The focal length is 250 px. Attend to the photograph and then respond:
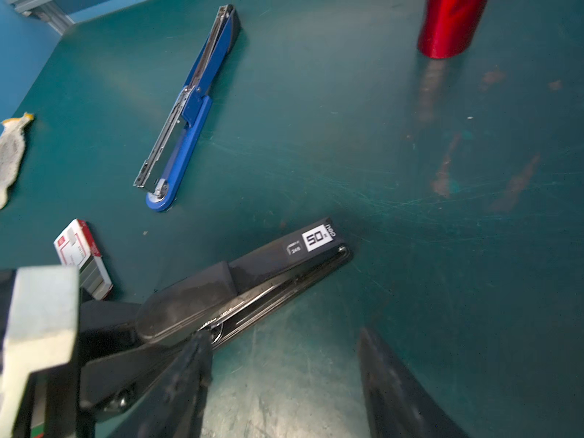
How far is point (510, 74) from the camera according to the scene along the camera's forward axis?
0.213 meters

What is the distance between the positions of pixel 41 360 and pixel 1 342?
0.015 meters

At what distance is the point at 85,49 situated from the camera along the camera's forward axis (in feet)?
1.606

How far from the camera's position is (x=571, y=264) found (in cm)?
16.8

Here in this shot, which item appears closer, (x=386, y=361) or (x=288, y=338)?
(x=386, y=361)

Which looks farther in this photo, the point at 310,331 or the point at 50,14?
the point at 50,14

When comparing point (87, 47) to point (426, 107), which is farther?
point (87, 47)

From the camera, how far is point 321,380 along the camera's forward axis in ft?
0.614

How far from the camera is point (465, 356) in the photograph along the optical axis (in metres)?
0.169

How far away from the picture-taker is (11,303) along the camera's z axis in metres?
0.085

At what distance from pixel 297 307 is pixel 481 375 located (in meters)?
0.122

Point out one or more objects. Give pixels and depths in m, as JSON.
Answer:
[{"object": "green mat", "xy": [458, 227], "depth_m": 0.191}, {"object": "long black plastic stapler", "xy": [269, 265], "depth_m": 0.161}]

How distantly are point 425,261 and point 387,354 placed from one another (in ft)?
0.424

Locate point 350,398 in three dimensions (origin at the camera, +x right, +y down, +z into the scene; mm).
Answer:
(40, 114, 179)

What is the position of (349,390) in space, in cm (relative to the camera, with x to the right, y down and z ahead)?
(3.9, 11.0, 18.1)

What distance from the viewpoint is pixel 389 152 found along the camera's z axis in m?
0.224

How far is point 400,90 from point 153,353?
291 mm

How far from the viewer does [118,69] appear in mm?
419
